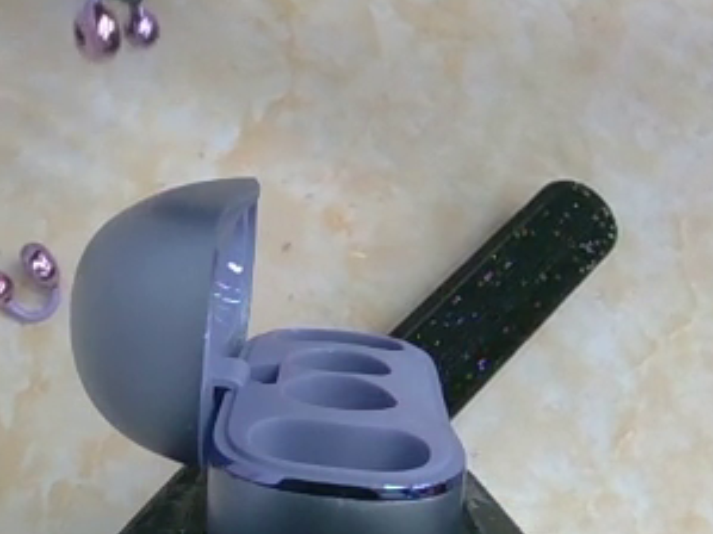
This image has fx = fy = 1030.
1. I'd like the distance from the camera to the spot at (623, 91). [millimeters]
about 509 mm
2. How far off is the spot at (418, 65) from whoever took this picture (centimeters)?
about 48.3 cm
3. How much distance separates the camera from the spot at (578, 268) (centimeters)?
about 41.8 cm
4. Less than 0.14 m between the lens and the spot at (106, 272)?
yep
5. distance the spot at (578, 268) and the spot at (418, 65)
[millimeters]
about 128 mm
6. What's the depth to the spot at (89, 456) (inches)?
about 14.1 in
